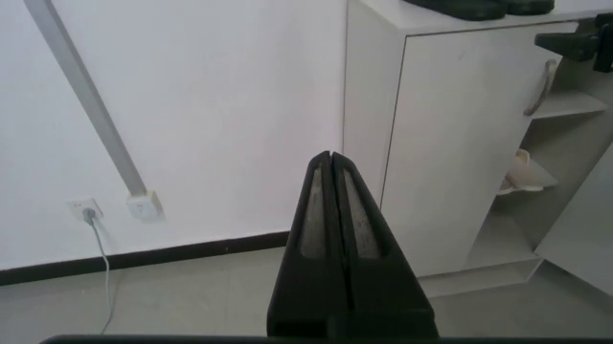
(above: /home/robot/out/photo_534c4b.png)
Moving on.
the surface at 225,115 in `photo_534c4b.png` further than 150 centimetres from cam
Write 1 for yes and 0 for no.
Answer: 0
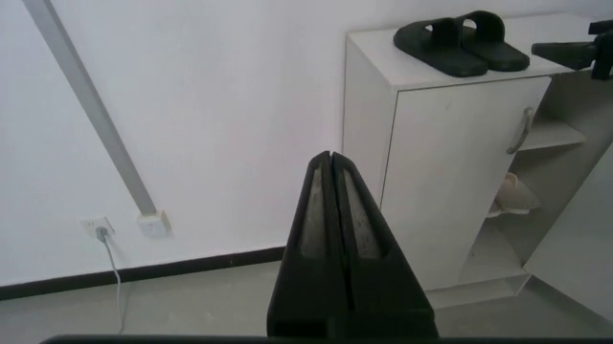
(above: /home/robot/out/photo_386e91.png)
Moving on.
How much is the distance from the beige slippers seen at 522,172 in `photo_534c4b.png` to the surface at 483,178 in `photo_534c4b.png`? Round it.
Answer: Somewhere around 24 centimetres.
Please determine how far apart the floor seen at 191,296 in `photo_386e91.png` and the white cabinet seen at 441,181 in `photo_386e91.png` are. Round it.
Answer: Around 77 centimetres, point to point.
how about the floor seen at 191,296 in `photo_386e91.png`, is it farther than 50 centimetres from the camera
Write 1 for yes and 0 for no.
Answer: 1
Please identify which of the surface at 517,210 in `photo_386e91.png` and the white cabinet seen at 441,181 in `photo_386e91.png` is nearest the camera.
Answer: Looks like the white cabinet seen at 441,181 in `photo_386e91.png`.
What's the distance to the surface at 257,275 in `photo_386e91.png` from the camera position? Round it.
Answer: 96 centimetres.
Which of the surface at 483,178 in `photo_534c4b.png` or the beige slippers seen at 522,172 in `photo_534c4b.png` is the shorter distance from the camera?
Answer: The nearer one is the surface at 483,178 in `photo_534c4b.png`.
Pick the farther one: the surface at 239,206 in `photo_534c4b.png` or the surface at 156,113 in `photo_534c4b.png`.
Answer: It would be the surface at 239,206 in `photo_534c4b.png`.
